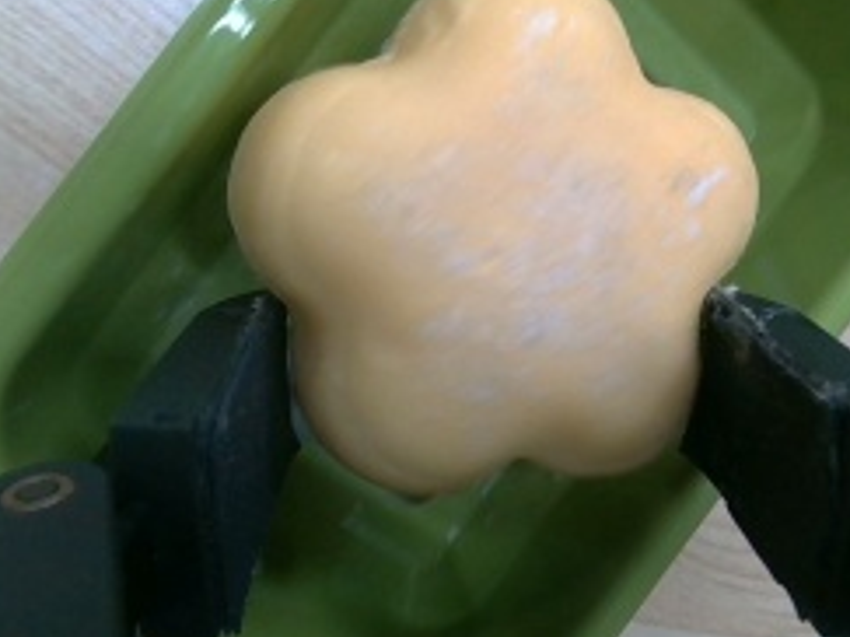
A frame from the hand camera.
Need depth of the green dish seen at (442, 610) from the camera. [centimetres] 12.9 centimetres
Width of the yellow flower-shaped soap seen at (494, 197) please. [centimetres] 5.1 centimetres
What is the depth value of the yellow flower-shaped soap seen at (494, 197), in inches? 2.8 inches
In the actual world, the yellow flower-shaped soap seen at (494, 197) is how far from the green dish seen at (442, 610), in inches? 3.3 inches
